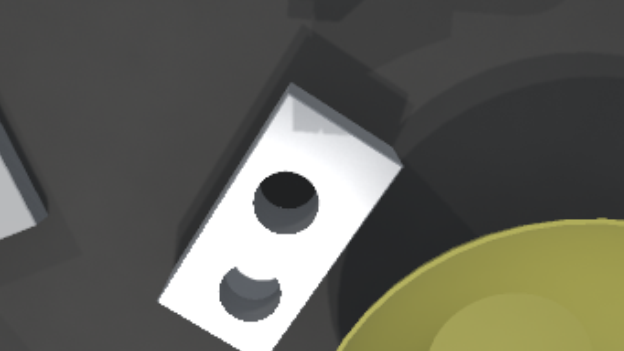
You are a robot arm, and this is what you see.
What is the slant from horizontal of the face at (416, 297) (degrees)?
Approx. 51°
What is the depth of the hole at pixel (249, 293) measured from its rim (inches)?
Approx. 0.7 inches
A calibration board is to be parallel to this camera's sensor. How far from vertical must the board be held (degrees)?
Approx. 77°
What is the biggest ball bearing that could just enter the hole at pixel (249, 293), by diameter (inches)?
Approx. 0.8 inches
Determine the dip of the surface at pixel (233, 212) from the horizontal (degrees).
Approx. 0°
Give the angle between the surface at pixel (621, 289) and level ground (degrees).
Approx. 48°
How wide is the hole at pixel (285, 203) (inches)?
Approx. 0.8 inches
